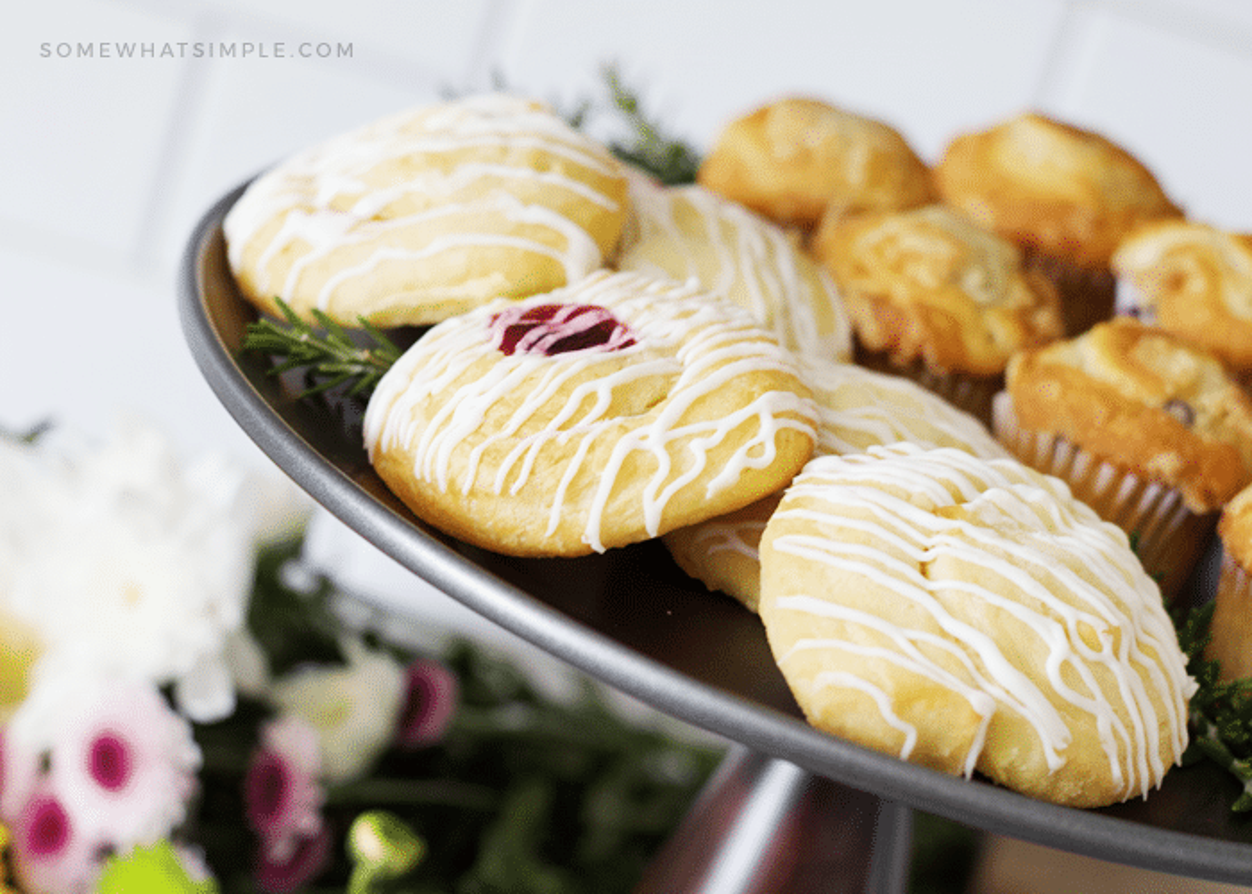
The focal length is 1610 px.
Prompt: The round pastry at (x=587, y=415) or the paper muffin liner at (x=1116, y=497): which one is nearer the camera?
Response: The round pastry.

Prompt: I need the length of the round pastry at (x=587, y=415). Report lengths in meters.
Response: About 0.085 metres.

